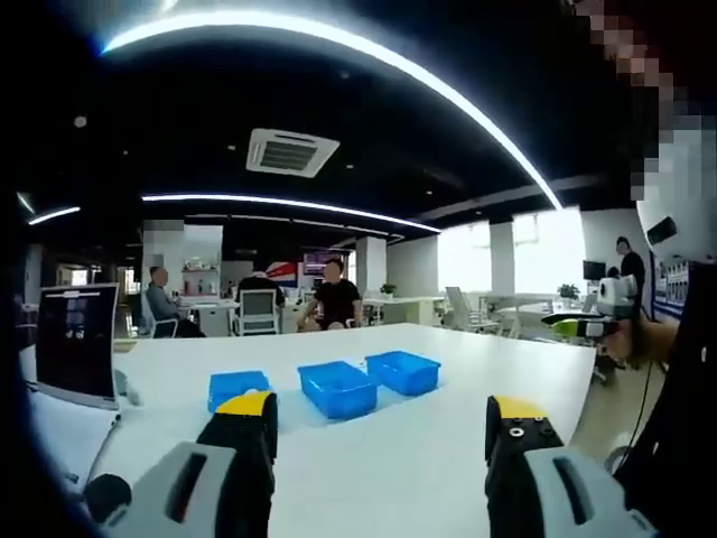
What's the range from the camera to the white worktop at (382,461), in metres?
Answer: 0.260
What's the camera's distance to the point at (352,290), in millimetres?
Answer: 2557
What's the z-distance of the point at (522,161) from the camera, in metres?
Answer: 2.153
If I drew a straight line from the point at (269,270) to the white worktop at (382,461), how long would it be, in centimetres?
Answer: 507.3
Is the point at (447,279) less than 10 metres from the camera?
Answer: Yes.
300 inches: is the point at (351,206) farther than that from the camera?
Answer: No.
